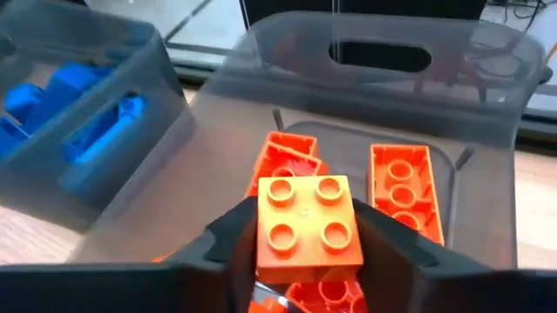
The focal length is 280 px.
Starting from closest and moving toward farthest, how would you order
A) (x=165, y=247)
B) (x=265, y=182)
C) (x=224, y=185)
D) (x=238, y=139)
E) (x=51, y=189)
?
(x=265, y=182) < (x=51, y=189) < (x=165, y=247) < (x=224, y=185) < (x=238, y=139)

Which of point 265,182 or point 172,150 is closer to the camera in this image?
point 265,182

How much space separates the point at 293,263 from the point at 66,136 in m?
0.145

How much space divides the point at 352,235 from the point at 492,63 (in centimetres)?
13.0

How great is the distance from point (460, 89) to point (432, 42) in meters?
0.033

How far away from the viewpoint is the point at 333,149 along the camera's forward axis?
20.6 centimetres

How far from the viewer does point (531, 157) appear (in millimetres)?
175

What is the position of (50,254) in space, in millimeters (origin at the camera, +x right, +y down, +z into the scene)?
(-161, 68, 195)

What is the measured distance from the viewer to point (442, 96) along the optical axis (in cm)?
16.7

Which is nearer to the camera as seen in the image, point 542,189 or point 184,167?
point 542,189

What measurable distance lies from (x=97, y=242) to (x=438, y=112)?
0.798ft

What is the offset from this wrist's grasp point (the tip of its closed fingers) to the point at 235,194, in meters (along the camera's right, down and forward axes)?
(-0.043, 0.008, 0.091)

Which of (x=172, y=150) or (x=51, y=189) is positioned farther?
(x=172, y=150)

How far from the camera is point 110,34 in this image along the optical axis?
235 millimetres

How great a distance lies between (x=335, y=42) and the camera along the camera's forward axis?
17.2 cm

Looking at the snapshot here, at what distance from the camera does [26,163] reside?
140 mm

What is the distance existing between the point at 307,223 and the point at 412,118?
138mm

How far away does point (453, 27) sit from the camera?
141 mm

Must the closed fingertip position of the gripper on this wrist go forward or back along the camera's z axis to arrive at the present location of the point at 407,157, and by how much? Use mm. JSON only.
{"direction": "forward", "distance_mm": 55}

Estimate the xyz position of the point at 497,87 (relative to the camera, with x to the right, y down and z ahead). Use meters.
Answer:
(0.115, -0.038, 0.149)

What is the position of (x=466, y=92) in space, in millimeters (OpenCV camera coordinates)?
(105, -37, 160)

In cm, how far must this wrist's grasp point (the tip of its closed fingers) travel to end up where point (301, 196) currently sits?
1.5

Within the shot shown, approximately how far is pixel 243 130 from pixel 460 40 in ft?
0.521

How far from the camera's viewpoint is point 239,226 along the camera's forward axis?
76mm

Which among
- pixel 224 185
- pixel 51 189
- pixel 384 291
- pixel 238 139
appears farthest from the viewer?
pixel 238 139

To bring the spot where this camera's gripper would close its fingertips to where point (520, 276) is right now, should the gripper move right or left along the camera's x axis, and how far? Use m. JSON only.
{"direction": "right", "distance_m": 0.019}

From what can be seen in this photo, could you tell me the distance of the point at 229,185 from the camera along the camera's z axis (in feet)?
0.673
